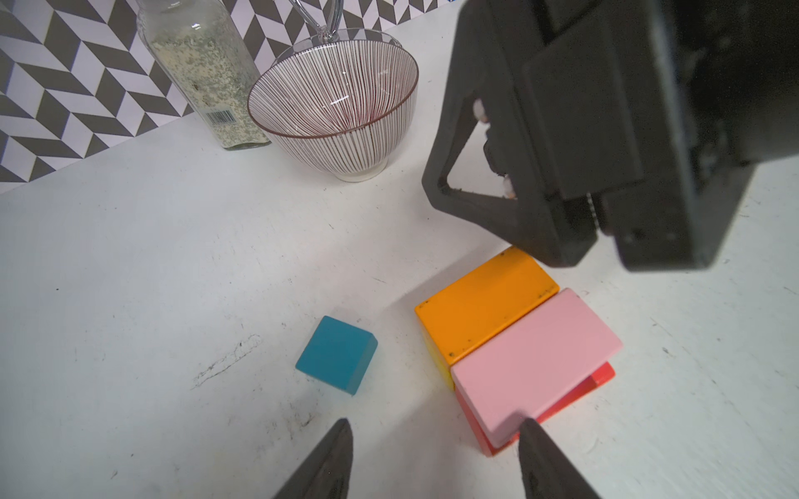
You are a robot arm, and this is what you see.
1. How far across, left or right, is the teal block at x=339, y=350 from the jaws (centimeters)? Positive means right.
-4.6
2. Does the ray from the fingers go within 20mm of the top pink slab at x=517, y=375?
Nope
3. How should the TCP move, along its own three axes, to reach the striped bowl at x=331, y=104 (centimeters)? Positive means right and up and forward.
[-8.1, 10.2, 20.8]
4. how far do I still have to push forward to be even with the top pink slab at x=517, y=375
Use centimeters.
1.5
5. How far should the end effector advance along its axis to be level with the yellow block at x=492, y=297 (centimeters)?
4.3
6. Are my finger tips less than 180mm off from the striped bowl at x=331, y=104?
Nope
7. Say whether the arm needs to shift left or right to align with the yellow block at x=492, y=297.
right
